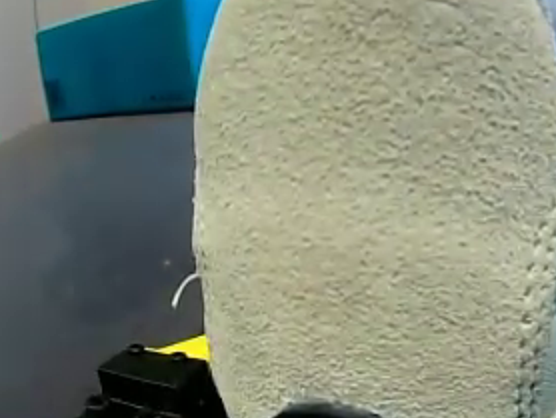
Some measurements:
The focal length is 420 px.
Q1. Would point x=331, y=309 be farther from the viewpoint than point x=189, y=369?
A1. Nope.

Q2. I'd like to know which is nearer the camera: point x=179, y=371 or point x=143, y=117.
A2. Point x=179, y=371.

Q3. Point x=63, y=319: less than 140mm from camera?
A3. Nope.

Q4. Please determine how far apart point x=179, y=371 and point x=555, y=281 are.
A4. 70mm.

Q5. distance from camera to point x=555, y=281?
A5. 48mm.

